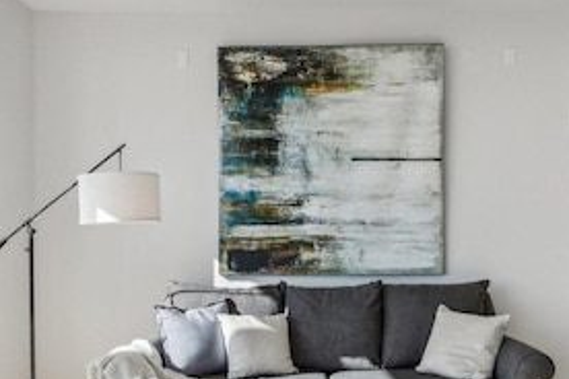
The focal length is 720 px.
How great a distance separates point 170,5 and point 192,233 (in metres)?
1.46

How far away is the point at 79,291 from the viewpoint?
479 centimetres

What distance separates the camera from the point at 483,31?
182 inches

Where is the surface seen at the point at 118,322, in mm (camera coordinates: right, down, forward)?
(-1068, 869, 4763)

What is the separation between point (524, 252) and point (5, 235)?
3.22 m

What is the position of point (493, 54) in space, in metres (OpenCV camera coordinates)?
(1.36, -0.87, 4.61)

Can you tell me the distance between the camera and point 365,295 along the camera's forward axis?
14.0 feet

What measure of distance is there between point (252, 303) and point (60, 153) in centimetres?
166

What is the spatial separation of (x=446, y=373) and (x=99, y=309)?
7.52 feet

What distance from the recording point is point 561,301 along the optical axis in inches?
176

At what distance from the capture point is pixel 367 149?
15.0 feet

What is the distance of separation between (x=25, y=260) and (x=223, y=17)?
1997 mm

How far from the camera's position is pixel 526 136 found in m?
4.55

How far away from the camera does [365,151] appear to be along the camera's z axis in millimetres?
4580

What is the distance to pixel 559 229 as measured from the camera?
4504 millimetres

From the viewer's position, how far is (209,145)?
476cm

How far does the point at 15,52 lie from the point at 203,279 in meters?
1.82

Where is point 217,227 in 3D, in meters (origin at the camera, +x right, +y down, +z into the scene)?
(-0.42, 0.25, 4.71)
